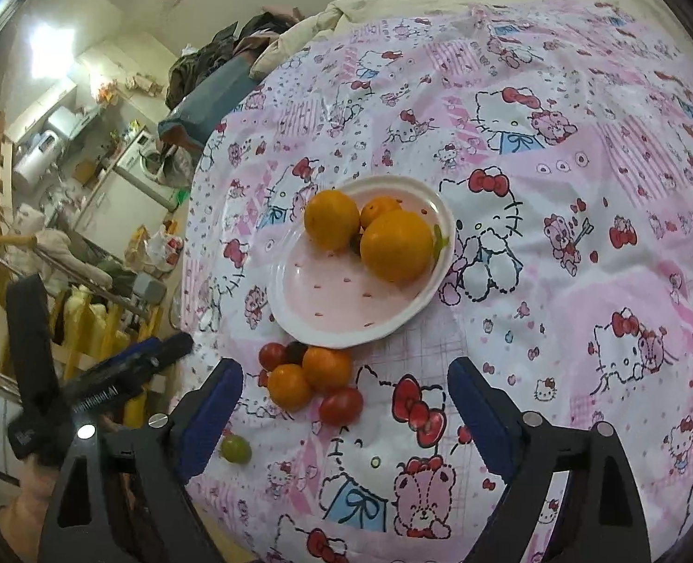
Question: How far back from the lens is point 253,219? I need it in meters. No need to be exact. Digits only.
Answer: 0.40

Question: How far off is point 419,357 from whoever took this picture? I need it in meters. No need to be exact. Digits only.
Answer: 0.21

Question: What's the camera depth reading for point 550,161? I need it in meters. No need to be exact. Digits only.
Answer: 0.20

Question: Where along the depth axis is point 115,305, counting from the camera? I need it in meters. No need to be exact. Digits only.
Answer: 1.24

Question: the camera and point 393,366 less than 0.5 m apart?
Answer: Yes

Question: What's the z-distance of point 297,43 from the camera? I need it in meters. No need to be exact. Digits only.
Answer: 0.66

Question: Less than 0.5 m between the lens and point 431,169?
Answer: Yes

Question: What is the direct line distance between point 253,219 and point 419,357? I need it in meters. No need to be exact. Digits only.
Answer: 0.31

